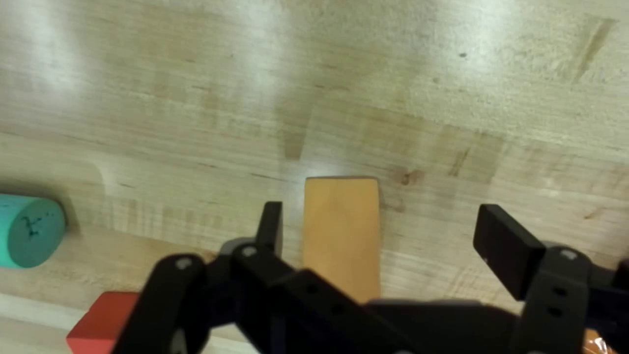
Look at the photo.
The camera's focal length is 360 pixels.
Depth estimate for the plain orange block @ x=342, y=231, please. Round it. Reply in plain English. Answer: Close to 16 cm.
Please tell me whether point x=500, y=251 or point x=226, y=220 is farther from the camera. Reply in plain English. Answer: Point x=226, y=220 is the more distant one.
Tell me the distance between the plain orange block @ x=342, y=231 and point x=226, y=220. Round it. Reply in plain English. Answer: approx 7 cm
